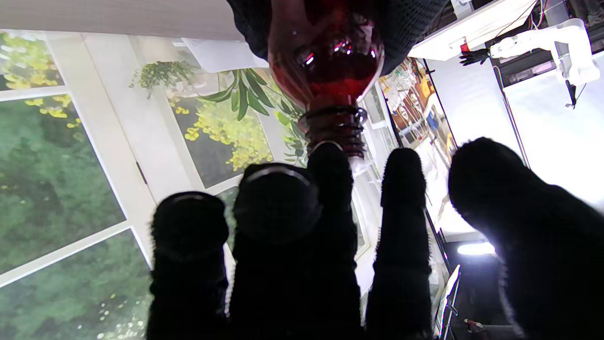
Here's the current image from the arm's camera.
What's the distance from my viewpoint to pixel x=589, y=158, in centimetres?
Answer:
Close to 296.7cm.
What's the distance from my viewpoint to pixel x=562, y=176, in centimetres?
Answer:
Close to 321.5cm.
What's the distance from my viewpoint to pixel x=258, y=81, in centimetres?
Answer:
Close to 69.3cm.
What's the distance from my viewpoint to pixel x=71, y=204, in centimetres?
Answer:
Close to 37.0cm.
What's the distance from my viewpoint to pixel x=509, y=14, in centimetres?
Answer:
Close to 174.3cm.
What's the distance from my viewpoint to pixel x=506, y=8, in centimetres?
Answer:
Close to 158.8cm.
